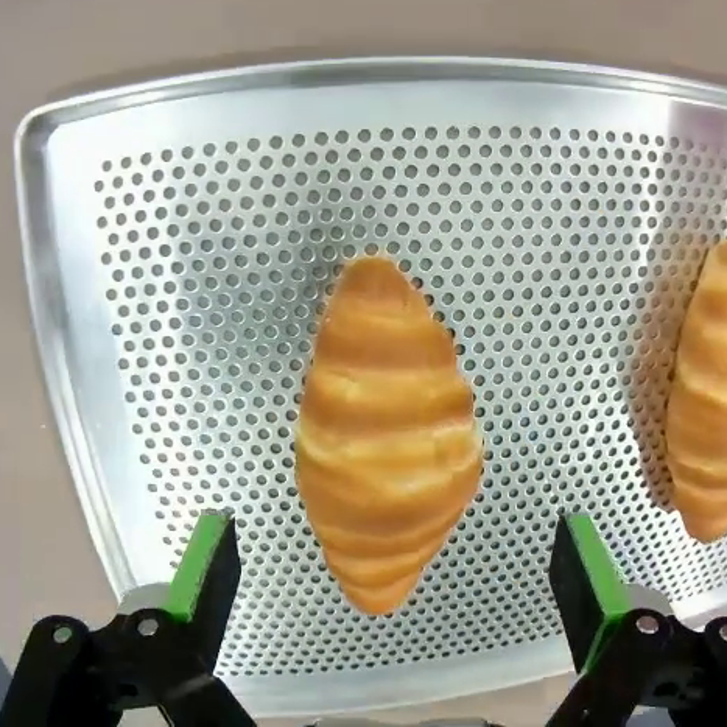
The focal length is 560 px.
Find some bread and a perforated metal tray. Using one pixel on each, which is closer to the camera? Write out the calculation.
Bread: pixel (388, 439), depth ≈ 18.3 cm
Perforated metal tray: pixel (554, 198), depth ≈ 20.8 cm
Depths: 18.3 < 20.8
Answer: bread
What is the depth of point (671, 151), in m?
0.21
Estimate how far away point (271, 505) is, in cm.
23.2
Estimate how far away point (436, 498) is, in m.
0.19
